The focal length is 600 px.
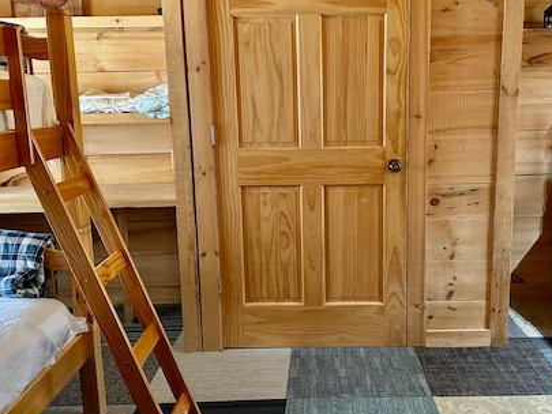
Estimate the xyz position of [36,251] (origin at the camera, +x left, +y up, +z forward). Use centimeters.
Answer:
(86, -16, 223)

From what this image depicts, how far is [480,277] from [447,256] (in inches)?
7.4

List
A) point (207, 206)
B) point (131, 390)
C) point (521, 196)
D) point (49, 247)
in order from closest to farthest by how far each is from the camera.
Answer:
point (131, 390) < point (49, 247) < point (207, 206) < point (521, 196)

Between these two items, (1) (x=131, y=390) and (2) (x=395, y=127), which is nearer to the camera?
(1) (x=131, y=390)

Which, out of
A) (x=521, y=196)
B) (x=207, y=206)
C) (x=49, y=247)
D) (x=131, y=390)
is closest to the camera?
(x=131, y=390)

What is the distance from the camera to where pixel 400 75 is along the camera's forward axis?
8.46ft

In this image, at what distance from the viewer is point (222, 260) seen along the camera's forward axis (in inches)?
111

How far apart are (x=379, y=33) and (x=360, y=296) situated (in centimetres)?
120

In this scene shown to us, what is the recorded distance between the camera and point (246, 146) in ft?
8.91

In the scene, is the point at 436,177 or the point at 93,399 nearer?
the point at 93,399

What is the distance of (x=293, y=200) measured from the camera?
2745 mm

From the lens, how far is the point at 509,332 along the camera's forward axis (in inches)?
116

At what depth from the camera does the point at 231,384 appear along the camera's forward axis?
2.56m

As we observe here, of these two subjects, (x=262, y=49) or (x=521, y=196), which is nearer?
(x=262, y=49)

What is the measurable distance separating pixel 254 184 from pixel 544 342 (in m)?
1.59

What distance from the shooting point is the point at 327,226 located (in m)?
2.77

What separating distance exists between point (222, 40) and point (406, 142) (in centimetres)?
92

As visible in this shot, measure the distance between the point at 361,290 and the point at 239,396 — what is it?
76 centimetres

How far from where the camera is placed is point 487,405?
226cm

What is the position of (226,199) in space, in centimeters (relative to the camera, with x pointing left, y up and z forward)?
(22, 3, 276)

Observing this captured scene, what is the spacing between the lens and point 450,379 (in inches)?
97.9

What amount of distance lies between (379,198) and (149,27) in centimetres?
161

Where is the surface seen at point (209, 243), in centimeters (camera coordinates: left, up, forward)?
(30, -17, 279)
